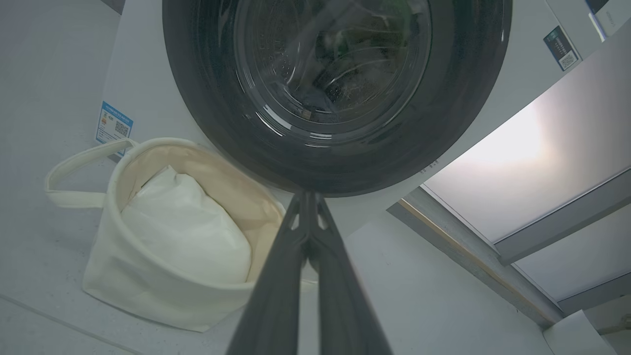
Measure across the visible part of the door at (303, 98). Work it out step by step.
Real size ≈ 47.8 cm
Endpoints: (183, 98), (486, 98)
Size in pixels = 486 - 183 = 303 px
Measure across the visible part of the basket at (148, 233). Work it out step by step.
Real size ≈ 30.4 cm
Endpoints: (117, 307), (189, 141)
Size in pixels = √((189 - 117)² + (307 - 141)²) = 181 px
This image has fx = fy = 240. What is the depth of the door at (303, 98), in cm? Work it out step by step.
Depth = focal length × real size / size in pixels = 240 × 47.8 / 303 = 37.9 cm
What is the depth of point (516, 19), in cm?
31.2
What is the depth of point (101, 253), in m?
0.319
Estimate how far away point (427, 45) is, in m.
0.355
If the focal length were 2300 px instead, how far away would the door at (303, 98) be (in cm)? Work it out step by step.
Depth = focal length × real size / size in pixels = 2300 × 47.8 / 303 = 362.8 cm
